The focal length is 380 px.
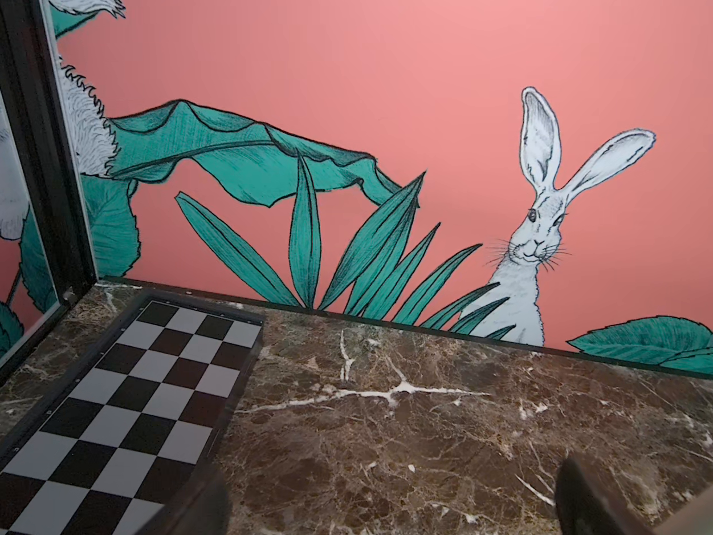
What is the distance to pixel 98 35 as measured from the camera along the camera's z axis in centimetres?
36.3

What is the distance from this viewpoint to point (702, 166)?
16.18 inches

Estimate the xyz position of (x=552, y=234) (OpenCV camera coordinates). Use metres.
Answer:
(0.246, -0.039, 0.459)

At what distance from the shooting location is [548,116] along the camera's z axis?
38.9 centimetres

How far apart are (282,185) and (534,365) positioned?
14.81 inches

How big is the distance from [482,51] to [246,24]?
0.722ft

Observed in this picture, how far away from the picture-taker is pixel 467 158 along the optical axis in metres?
0.413

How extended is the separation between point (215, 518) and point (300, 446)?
0.271m

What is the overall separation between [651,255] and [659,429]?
7.98 inches

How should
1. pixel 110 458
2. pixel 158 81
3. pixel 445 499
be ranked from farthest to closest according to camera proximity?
pixel 158 81, pixel 445 499, pixel 110 458

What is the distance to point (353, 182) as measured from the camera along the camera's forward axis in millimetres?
429

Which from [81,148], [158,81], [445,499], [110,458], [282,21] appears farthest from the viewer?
[81,148]

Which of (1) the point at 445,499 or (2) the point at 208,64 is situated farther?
(2) the point at 208,64

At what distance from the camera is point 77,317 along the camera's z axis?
41.1 cm

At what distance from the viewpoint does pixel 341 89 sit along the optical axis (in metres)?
0.380

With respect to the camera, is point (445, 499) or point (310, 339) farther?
point (310, 339)

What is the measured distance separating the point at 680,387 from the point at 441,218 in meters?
0.411

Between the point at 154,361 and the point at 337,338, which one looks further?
the point at 337,338

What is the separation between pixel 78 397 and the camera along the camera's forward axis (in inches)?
12.14

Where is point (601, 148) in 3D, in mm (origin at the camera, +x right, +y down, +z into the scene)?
(274, -125, 404)

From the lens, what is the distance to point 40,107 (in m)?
0.371

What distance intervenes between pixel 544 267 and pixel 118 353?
0.473 metres

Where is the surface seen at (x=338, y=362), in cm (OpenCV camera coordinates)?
(-1.8, 9.8, 42.8)
